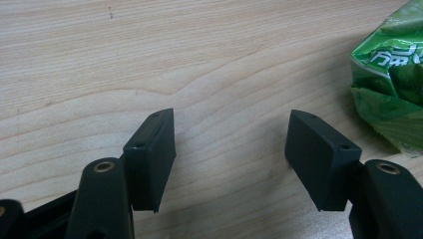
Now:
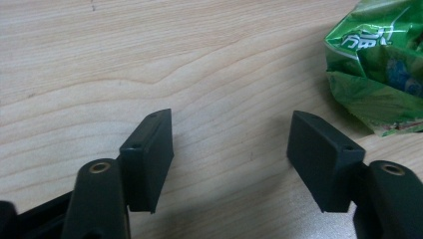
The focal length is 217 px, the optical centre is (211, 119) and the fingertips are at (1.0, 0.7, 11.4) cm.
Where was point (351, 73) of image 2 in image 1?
[380, 91]
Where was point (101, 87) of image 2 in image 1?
[118, 96]
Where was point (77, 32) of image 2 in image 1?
[94, 40]
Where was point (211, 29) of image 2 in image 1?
[229, 38]
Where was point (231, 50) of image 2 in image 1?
[250, 61]
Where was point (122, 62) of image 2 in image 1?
[139, 71]
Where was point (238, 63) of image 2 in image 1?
[257, 74]
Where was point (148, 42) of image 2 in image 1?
[165, 51]
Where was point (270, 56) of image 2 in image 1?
[290, 68]
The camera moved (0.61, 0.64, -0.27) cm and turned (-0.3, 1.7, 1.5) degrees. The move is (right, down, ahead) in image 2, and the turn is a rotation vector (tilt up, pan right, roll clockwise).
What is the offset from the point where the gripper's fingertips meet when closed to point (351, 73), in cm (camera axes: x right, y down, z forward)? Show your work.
Same point in image 1: (380, 91)
Lens distortion: small
Without the rotation = (380, 91) rotated by (0.3, -1.7, -1.5) degrees = (369, 86)
Shift in x = 369 - 351 = 18 px
Pixels from centre = 369 - 211 = 158 px
Depth = (focal length * move right - pixels from centre * move ahead) / shift = (217 * 0.61 - 158 * (-0.27)) / 18 = (132.37 - (-42.66)) / 18 = 175.03 / 18 = 9.7 cm
Right of the camera = (x - centre x) * depth / focal length = (351 - 211) * 9.7 / 217 = 6.3 cm
Down from the camera = (y - centre y) * depth / focal length = (73 - 119) * 9.7 / 217 = -2.1 cm
From the fingertips = (right, down, depth) - fingertips = (6.3, -2.1, 9.7) - (1.0, 0.7, 11.4) = (5.3, -2.8, -1.7) cm
Between the fingers? no
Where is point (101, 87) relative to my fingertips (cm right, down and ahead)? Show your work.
Same point in image 1: (118, 96)
Lens distortion: small, but the point shifts too little to triangulate reliably
Depth by eye ≈ 12.2 cm
Right of the camera = (x - centre x) * depth / focal length = (101 - 211) * 12.2 / 217 = -6.2 cm
Down from the camera = (y - centre y) * depth / focal length = (87 - 119) * 12.2 / 217 = -1.8 cm
From the fingertips = (right, down, depth) - fingertips = (-6.2, -1.8, 12.2) - (1.0, 0.7, 11.4) = (-7.2, -2.5, 0.8) cm
Between the fingers? no
